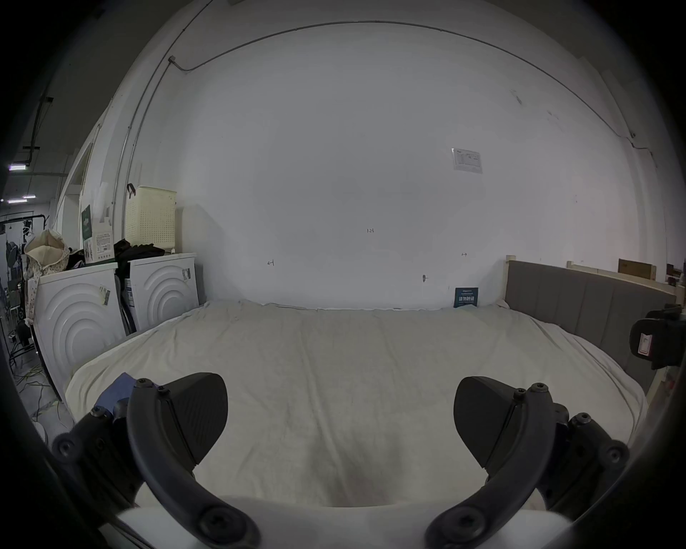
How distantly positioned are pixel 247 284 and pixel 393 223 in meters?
1.055

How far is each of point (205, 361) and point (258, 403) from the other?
28.2cm

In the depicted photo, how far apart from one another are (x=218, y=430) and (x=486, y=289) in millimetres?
1496

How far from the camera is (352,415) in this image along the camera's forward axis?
0.378 meters

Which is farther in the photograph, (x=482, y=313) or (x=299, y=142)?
(x=299, y=142)

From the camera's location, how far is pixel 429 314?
102.8cm

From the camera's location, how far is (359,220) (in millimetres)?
1194

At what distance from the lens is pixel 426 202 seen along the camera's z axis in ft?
3.716

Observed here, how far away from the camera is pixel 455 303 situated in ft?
3.908

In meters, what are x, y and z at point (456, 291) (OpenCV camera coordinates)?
(0.730, 0.101, 1.184)

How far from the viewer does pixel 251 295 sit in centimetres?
133.6

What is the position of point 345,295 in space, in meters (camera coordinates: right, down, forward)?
(0.014, 0.124, 1.261)

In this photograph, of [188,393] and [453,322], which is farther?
[453,322]

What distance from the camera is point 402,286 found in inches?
47.98

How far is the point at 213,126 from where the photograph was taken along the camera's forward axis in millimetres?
1186

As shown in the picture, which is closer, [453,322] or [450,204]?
[453,322]

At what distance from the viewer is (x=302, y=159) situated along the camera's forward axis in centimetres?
117.3

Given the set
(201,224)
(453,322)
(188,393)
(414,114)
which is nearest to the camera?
(188,393)

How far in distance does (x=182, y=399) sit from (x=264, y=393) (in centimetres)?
48.3

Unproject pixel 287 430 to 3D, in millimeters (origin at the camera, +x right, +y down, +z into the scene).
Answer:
(-113, 316, 327)

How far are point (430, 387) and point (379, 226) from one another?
36.99 inches

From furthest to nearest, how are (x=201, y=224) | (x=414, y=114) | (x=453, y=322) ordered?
(x=201, y=224) → (x=414, y=114) → (x=453, y=322)

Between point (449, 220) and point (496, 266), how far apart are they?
46.3 centimetres
